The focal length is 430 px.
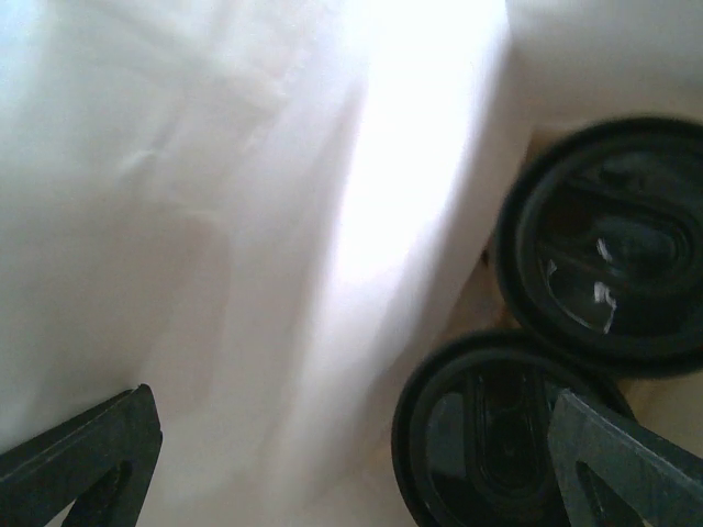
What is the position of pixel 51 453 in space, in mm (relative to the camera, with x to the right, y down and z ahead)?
(-45, 28, 63)

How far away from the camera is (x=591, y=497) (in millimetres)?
80

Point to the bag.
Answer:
(221, 220)

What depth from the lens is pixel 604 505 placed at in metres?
0.079

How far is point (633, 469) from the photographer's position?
6.7 centimetres

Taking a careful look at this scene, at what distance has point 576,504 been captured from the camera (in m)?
0.083

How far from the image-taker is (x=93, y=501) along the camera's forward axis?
0.261 ft

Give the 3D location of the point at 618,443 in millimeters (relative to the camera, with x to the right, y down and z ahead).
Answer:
(44, 29, 70)

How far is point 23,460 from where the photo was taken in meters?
0.061

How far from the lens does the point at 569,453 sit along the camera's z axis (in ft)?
0.282

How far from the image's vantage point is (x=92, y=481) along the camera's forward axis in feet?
0.238
